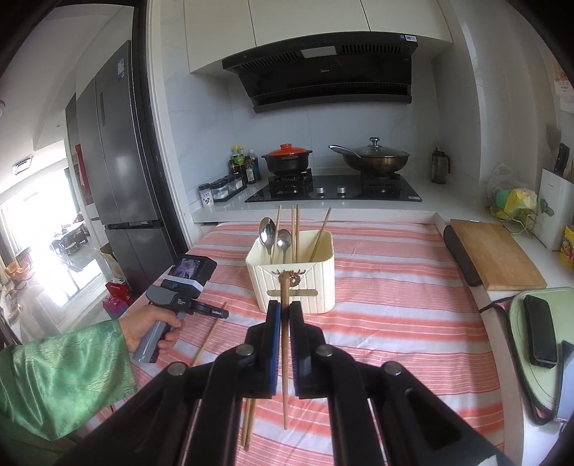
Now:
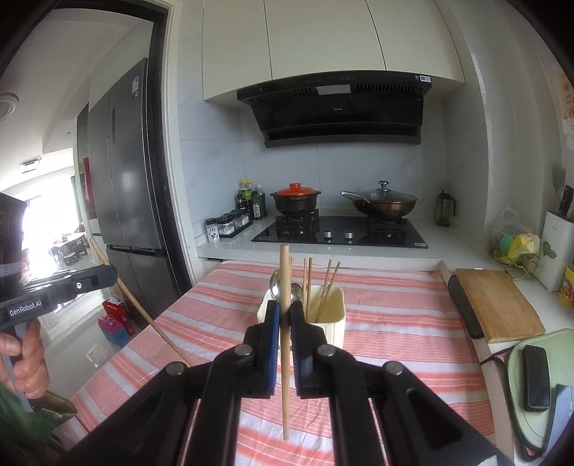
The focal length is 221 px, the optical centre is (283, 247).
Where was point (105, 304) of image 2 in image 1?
[108, 285]
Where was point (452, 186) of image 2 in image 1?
[446, 144]
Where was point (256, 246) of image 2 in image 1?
[250, 207]
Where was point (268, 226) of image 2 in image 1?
[262, 187]
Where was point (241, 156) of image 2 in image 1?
[232, 123]
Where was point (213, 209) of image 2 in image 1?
[206, 176]
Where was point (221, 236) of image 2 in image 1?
[215, 200]
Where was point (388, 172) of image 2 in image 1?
[380, 131]
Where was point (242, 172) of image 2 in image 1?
[234, 138]
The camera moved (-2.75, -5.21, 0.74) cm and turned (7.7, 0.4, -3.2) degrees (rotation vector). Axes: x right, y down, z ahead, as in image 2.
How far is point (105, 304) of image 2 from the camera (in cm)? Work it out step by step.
In image 1: (108, 285)
Lens distortion: too large to triangulate
Depth by eye: about 142.0 cm
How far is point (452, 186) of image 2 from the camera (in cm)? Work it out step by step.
In image 1: (446, 144)
Lens distortion: too large to triangulate
Depth by eye: about 89.9 cm
